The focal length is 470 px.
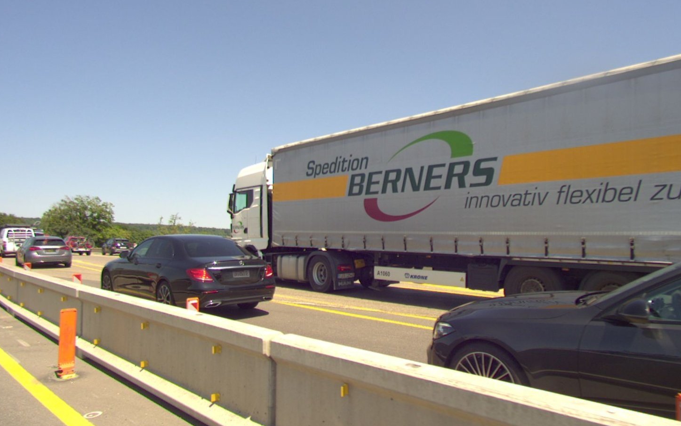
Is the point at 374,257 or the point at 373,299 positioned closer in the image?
the point at 373,299

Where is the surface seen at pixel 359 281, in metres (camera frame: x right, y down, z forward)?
(0.48, 1.65, 11.66)

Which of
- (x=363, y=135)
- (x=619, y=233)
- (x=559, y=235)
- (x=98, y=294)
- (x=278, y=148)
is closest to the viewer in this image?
(x=619, y=233)

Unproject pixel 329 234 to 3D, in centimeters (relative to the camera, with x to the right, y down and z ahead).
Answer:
(-28, 53, 1198)

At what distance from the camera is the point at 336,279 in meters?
12.1

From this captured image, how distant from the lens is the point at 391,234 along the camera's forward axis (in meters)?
10.4

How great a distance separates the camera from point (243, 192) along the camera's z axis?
50.6 ft

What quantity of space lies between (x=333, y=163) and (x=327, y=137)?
75cm

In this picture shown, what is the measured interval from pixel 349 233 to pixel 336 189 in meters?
1.14

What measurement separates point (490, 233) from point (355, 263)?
3762 mm

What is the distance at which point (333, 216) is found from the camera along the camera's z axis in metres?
11.8

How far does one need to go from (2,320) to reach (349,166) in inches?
296

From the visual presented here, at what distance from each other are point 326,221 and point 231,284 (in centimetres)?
441

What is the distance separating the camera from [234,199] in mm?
15186

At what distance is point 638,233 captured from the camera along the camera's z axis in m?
6.88

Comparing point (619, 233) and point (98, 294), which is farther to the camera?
point (98, 294)

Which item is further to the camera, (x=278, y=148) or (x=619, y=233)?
(x=278, y=148)

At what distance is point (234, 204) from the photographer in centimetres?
1520

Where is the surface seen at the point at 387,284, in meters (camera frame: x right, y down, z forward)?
(1.30, 1.94, 12.95)

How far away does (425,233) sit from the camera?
975 centimetres

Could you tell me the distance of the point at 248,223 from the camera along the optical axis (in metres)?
15.1

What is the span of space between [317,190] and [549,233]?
6.15m

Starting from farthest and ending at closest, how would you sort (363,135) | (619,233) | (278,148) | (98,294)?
(278,148), (98,294), (363,135), (619,233)
